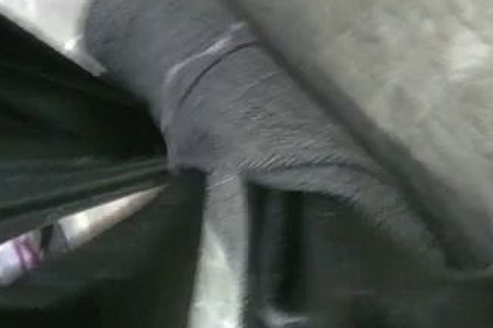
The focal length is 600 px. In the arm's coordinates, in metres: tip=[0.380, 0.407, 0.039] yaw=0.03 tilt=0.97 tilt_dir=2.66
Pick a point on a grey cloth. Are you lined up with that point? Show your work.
Grey cloth: at (235, 116)
Spot straight below the gripper: (250, 170)
Gap right in the picture ≈ 0.001 m
Gap up in the picture ≈ 0.018 m
Picture right, in the arm's axes = (cos(yaw), sin(yaw)) = (cos(0.03), sin(0.03)) = (1.000, 0.030)
Picture up, in the arm's axes = (-sin(yaw), cos(yaw)) = (-0.030, 1.000)
Move = gap right * picture right + gap up * picture up = 0.001 * (1.000, 0.030) + 0.018 * (-0.030, 1.000) = (0.000, 0.018) m
New position = tip + move = (0.380, 0.407) + (0.000, 0.018) = (0.380, 0.425) m
Distance to move = sqrt(0.000^2 + 0.018^2) = 0.018 m
Lined up (within 0.02 m)? 0.018 < 0.02, so yes
